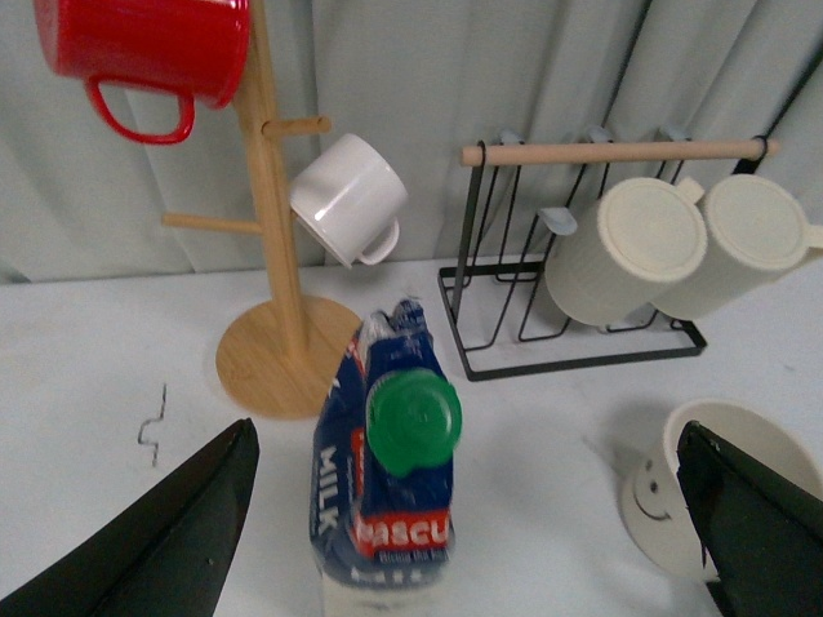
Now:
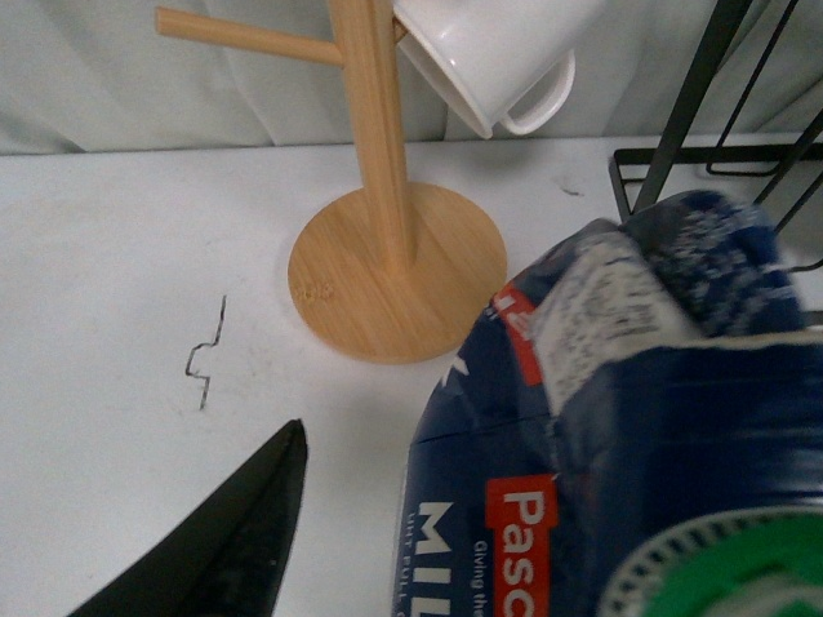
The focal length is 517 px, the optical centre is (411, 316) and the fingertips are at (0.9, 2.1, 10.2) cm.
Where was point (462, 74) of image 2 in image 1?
[330, 236]
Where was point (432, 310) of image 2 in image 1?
[323, 380]
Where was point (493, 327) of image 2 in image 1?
[350, 361]
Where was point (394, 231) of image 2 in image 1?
[293, 329]
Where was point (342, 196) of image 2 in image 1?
[252, 307]
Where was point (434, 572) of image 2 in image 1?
[329, 479]
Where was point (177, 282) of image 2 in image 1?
[124, 376]
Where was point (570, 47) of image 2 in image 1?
[393, 216]
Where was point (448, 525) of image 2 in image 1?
[335, 457]
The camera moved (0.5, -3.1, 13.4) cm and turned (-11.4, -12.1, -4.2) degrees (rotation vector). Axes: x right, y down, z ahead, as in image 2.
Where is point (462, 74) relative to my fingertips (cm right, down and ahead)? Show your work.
Same point in image 1: (330, 236)
Lens distortion: small
With the camera's turn undone = (330, 236) rotated by (11.4, 12.1, 4.2) degrees = (449, 125)
Parallax in y = 125 - 74 = 51 px
Pixels from centre = 125 - 316 = -191 px
Depth = (focal length × move down - pixels from centre × move ahead) / parallax = (517 × (-3.1) - (-191) × 13.4) / 51 = (-1602.7 - (-2559.4)) / 51 = 956.7 / 51 = 18.8 cm
Right of the camera = (x - centre x) × depth / focal length = (462 - 411) × 18.8 / 517 = 1.9 cm
Down from the camera = (y - centre y) × depth / focal length = (74 - 316) × 18.8 / 517 = -8.8 cm
Offset = (right, down, depth) - fingertips = (1.9, -8.8, 18.8) - (0.9, 2.1, 10.2) = (1.0, -10.9, 8.6) cm
Is that point where the fingertips would close? no
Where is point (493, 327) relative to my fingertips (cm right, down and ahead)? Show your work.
Same point in image 1: (350, 361)
Lens distortion: small
With the camera's turn undone = (350, 361) rotated by (11.4, 12.1, 4.2) degrees = (461, 257)
Parallax in y = 257 - 327 = -70 px
Pixels from centre = 257 - 316 = -59 px
Depth = (focal length × move down - pixels from centre × move ahead) / parallax = (517 × (-3.1) - (-59) × 13.4) / (-70) = (-1602.7 - (-790.6)) / (-70) = -812.1 / (-70) = 11.6 cm
Right of the camera = (x - centre x) × depth / focal length = (493 - 411) × 11.6 / 517 = 1.8 cm
Down from the camera = (y - centre y) × depth / focal length = (327 - 316) × 11.6 / 517 = 0.2 cm
Offset = (right, down, depth) - fingertips = (1.8, 0.2, 11.6) - (0.9, 2.1, 10.2) = (0.9, -1.9, 1.4) cm
Is that point where the fingertips would close? no
